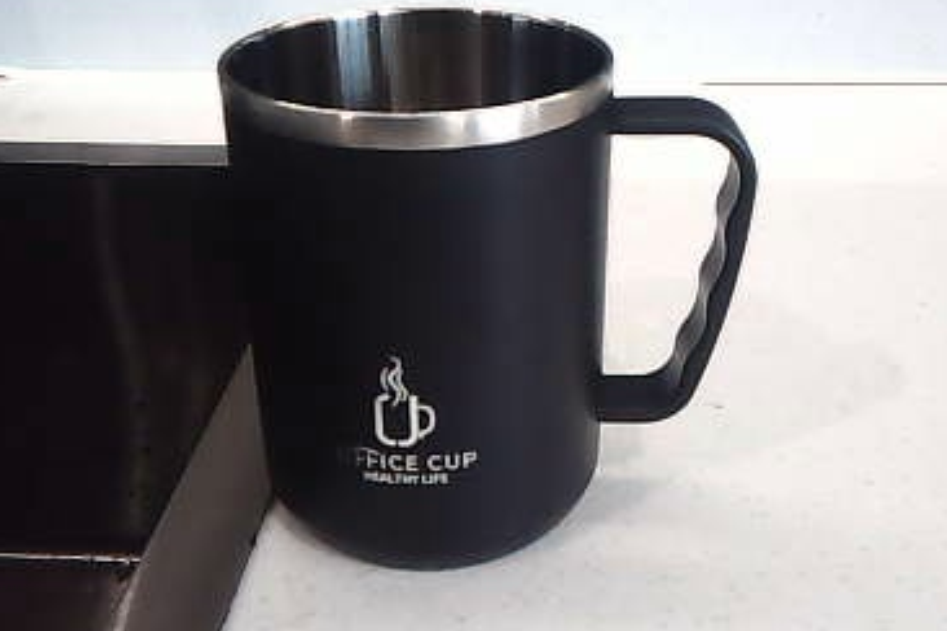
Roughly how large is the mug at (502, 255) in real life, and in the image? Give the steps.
Real size ≈ 13.2 cm
Opposite edges: (475, 11), (535, 535)
Apparent size = √((535 − 475)² + (535 − 11)²) = 527 px
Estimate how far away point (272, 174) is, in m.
0.24
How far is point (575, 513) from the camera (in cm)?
28.9
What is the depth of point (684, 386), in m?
0.29
